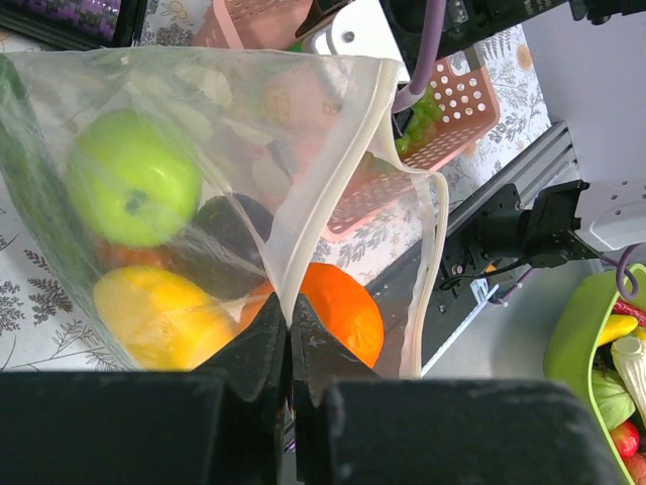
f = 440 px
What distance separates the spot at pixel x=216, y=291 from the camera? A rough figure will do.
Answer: About 24 centimetres.
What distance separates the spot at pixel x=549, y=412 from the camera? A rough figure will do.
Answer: About 3 centimetres.
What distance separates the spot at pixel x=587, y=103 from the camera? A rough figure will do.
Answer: About 74 centimetres.
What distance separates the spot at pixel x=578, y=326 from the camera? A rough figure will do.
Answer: About 68 centimetres.
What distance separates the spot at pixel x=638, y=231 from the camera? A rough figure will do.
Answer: About 44 centimetres.
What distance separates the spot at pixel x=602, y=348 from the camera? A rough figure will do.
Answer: About 68 centimetres.
